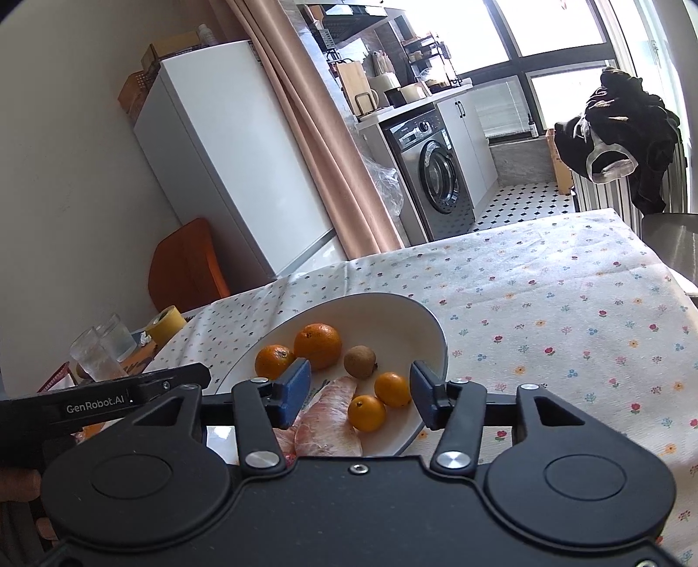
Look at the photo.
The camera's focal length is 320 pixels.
Q1. The surface at [425, 118] is how far from the surface at [448, 337]? A rough figure will do. Say it as you would aloud.
A1. One hundred seventy-three centimetres.

Q2. Based on this photo, what's the distance between the surface at [469, 307] and the surface at [291, 229]? A rough figure will do. Say it as you would aloud.
A2. Ninety-one centimetres.

Q3. Is the surface at [425, 118] more than 100 centimetres from where the picture was taken? Reply YES or NO.
A3. YES.

Q4. Tell me whether the surface at [448, 337] is closer to the camera than the surface at [270, 100]. Reply YES or NO.
A4. YES.

